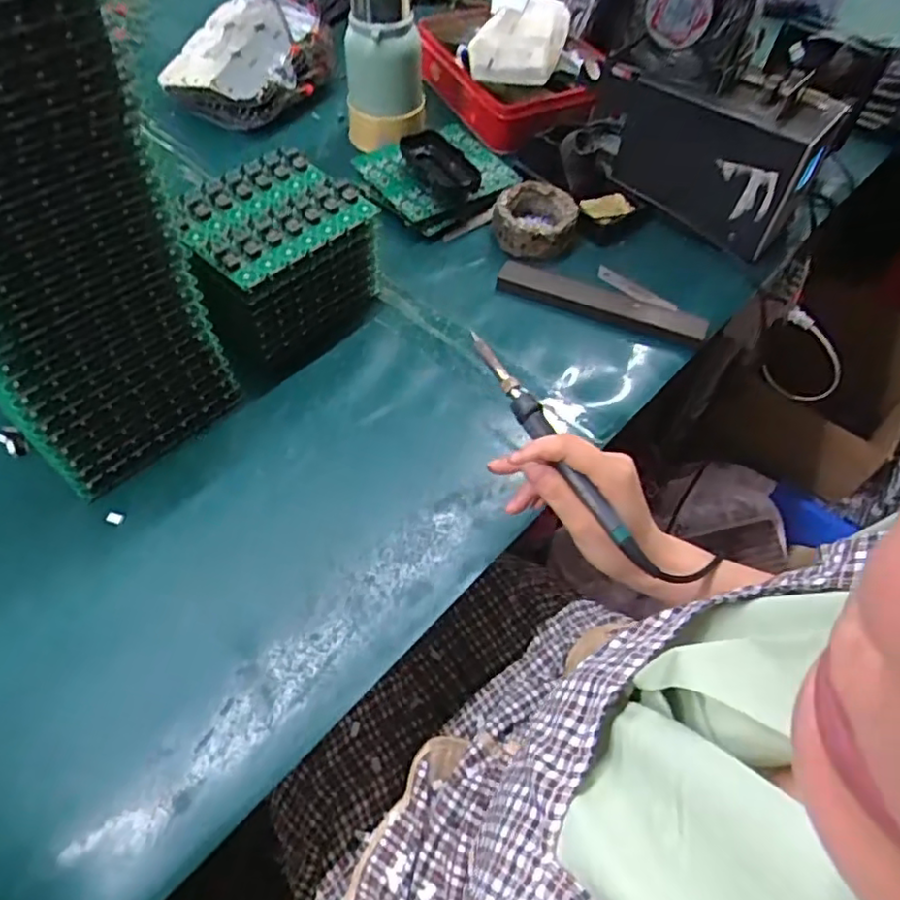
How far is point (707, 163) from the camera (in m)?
0.651
